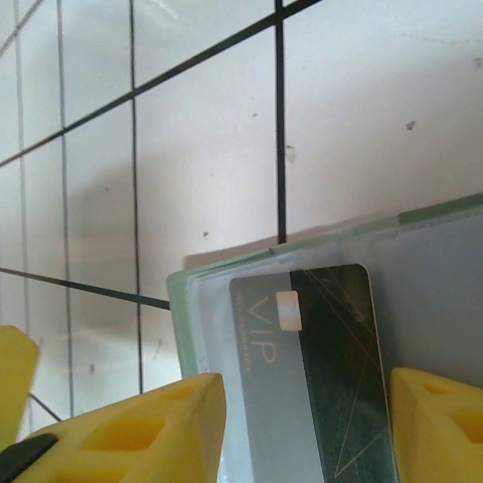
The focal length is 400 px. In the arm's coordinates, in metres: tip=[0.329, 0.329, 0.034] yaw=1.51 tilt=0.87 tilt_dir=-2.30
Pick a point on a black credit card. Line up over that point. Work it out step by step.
Black credit card: pixel (318, 372)
Where the gripper would land: (341, 379)
Error right in the picture ≈ -0.007 m
Error up in the picture ≈ 0.001 m
Picture right, in the arm's axes = (cos(yaw), sin(yaw)) = (cos(1.51), sin(1.51)) = (0.061, 0.998)
Picture up, in the arm's axes = (-sin(yaw), cos(yaw)) = (-0.998, 0.061)
Move = error right · picture right + error up · picture up = -0.007 · (0.061, 0.998) + 0.001 · (-0.998, 0.061) = (-0.001, -0.007) m
New position = tip + move = (0.329, 0.329) + (-0.001, -0.007) = (0.328, 0.322) m
Length of the move = √((-0.001)² + (-0.007)²) = 0.007 m
Lined up already (within 0.02 m)? 0.007 < 0.02, so yes
